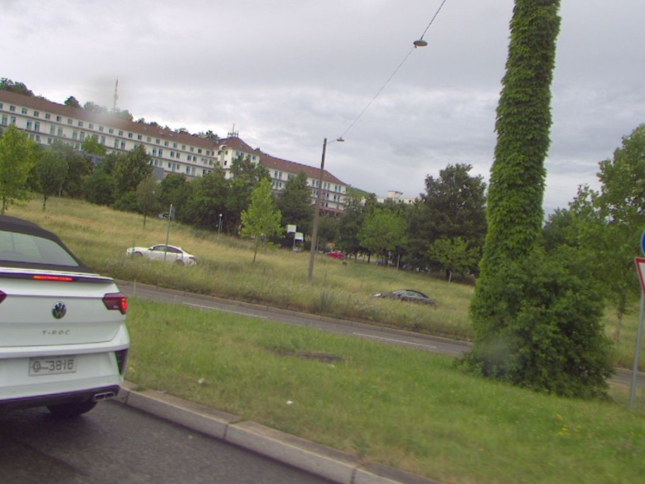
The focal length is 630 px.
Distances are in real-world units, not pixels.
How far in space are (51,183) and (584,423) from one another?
217 feet

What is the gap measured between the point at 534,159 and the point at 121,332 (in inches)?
412

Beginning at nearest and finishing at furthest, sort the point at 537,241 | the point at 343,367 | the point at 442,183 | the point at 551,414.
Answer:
the point at 551,414 < the point at 343,367 < the point at 537,241 < the point at 442,183

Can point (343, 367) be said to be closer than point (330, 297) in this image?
Yes

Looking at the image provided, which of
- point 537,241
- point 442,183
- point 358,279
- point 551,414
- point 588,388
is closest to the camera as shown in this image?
point 551,414

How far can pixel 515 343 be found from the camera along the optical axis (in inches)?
472

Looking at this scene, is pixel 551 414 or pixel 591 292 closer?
pixel 551 414

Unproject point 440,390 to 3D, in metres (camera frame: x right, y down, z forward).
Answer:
(1.56, 1.91, 8.41)

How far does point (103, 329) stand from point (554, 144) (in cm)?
1126

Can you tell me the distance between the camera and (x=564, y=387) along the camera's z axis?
1165 centimetres

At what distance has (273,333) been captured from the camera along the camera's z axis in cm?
1341

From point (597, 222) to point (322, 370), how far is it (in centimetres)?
2797

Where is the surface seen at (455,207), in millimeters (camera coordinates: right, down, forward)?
(16534, -4139, 79158)

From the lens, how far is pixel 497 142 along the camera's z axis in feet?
44.3

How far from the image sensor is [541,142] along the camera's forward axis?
42.7 ft

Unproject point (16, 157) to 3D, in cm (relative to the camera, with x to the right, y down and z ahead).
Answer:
(-2462, -654, 4954)

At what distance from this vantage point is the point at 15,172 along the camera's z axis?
4859 cm

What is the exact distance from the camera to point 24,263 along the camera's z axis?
4.13 metres

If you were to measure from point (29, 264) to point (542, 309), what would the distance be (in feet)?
34.5

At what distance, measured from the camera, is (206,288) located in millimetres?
25909

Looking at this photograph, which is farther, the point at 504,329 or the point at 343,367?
the point at 504,329

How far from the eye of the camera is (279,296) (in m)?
26.2

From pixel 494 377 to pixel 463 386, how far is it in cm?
379
